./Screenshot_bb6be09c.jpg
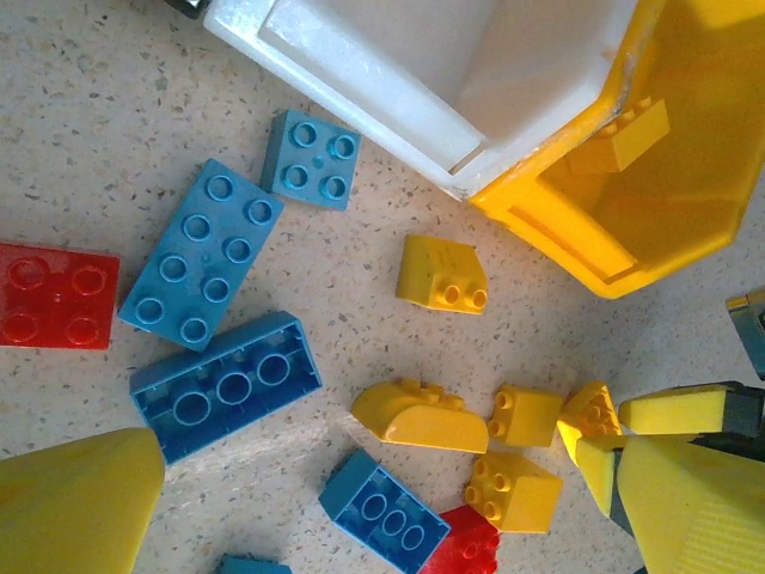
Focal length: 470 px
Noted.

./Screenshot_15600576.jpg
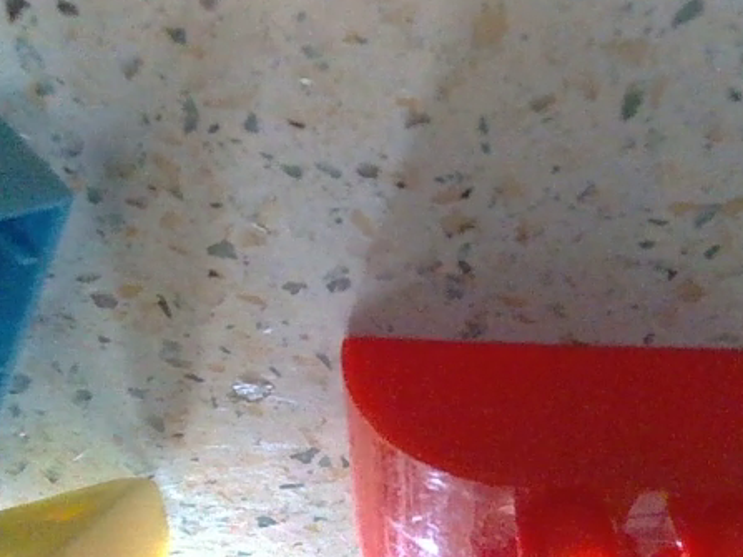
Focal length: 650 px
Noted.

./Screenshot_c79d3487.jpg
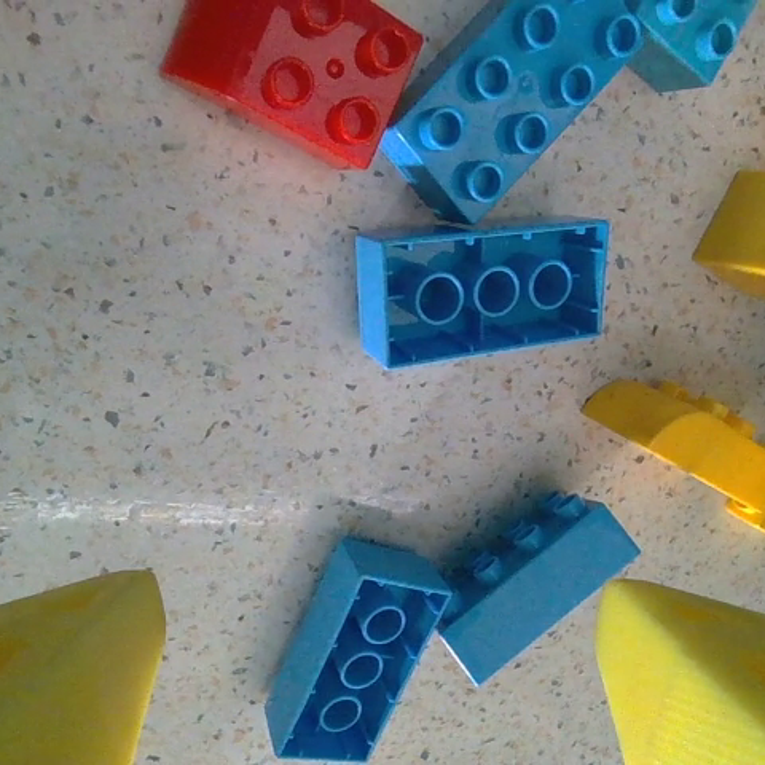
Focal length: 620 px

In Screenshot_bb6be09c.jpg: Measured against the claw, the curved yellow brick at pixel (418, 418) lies right.
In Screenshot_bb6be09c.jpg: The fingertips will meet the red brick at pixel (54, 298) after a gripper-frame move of 4.2 in left, 0.1 in up and 2.3 in forward.
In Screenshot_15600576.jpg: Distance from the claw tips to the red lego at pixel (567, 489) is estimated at 1.6 in.
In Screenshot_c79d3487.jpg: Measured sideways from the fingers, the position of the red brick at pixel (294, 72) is 0.7 in left.
